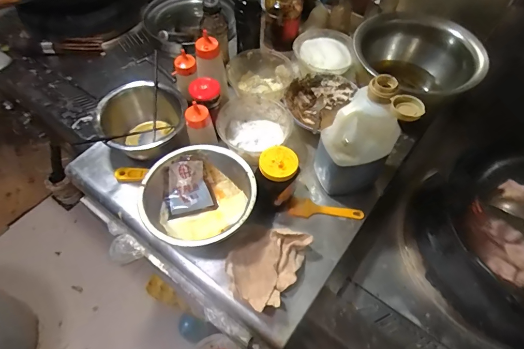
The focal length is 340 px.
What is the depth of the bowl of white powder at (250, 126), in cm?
76.7
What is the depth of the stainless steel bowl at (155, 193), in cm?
67.6
